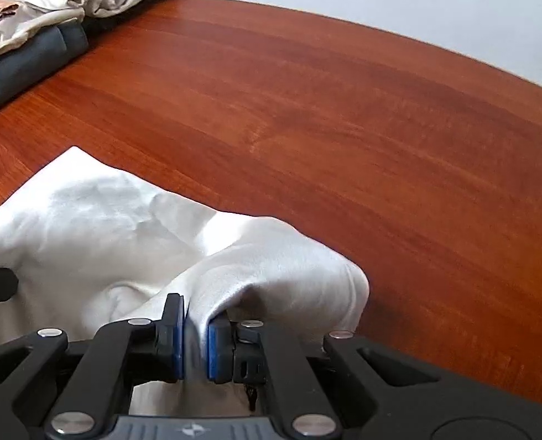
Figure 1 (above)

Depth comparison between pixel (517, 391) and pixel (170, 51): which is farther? pixel (170, 51)
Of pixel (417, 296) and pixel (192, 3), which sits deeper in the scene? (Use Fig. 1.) pixel (192, 3)
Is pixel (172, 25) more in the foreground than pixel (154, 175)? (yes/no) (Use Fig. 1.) no
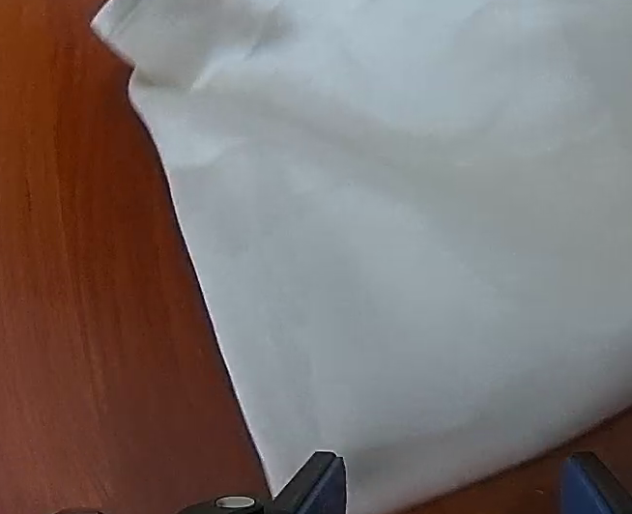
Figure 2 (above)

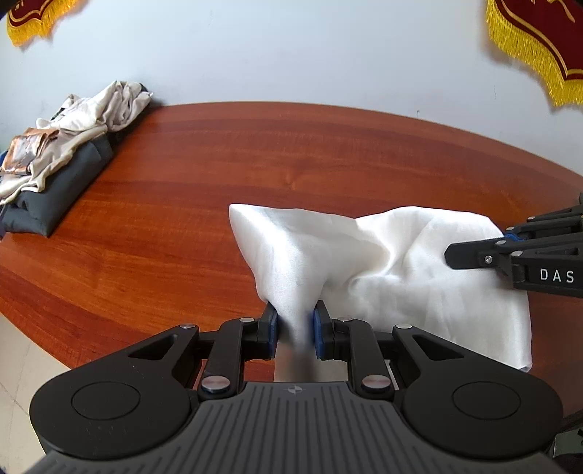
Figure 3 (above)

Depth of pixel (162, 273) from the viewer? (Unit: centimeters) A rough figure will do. 33 centimeters
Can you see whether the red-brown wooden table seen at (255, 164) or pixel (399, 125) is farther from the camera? pixel (399, 125)
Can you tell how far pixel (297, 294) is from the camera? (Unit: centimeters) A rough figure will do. 14 centimeters
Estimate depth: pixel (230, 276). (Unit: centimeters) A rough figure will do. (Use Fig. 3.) 34 centimeters
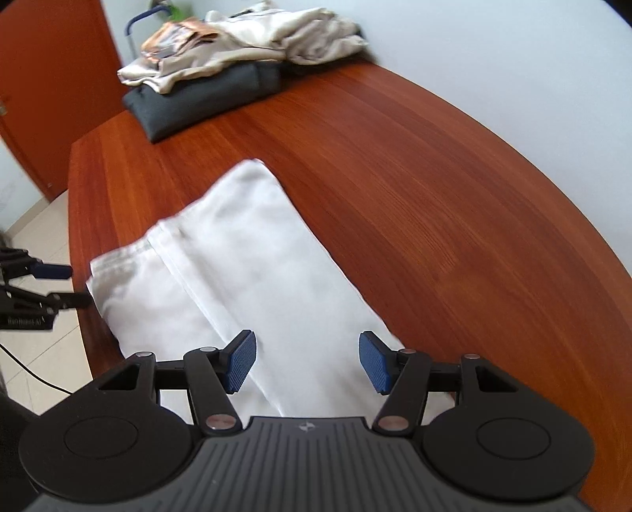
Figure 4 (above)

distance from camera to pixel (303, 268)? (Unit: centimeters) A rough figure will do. 29 centimeters
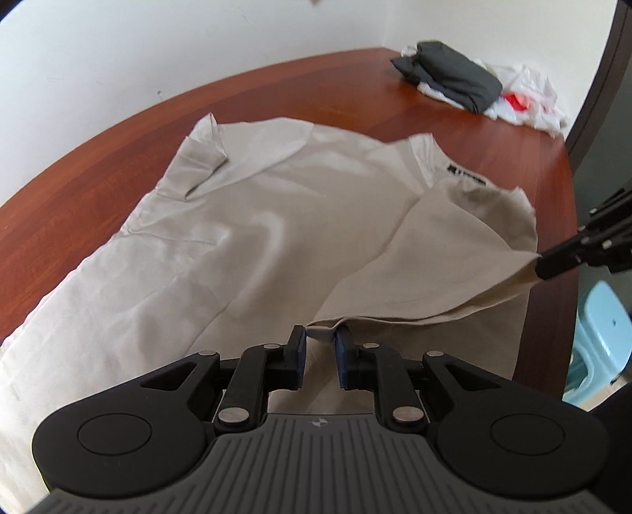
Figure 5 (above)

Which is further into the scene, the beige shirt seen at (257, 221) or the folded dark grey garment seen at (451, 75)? the folded dark grey garment
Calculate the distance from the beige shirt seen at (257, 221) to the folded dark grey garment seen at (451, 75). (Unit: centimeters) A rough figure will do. 57 centimeters
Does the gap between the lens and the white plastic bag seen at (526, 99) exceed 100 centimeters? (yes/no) no
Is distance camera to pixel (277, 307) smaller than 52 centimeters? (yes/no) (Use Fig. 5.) yes
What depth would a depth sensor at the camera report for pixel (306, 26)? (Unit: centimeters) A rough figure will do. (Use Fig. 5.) 55 centimeters
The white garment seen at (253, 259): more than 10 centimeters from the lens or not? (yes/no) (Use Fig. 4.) yes
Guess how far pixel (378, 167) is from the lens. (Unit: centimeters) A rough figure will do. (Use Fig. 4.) 38 centimeters
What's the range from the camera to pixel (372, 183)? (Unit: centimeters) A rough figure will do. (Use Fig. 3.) 45 centimeters
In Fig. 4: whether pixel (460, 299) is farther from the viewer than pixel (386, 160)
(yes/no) no
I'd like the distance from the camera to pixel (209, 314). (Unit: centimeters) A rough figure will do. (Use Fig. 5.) 20 centimeters
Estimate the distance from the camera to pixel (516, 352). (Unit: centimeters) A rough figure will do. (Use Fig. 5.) 20 centimeters
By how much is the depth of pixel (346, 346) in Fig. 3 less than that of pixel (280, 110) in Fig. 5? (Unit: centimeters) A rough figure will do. 32 centimeters
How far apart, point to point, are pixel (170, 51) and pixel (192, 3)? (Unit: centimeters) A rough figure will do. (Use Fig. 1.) 22 centimeters
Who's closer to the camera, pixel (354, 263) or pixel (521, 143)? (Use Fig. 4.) pixel (354, 263)
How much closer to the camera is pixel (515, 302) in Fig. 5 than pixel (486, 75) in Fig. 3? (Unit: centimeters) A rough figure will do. 25 centimeters
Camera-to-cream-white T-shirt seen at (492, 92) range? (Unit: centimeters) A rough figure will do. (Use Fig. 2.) 19 centimeters
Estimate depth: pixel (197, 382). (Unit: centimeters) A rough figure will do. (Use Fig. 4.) 7 centimeters
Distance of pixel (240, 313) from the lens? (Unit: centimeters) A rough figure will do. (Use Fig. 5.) 21 centimeters
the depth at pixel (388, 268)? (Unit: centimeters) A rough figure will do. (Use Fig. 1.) 33 centimeters
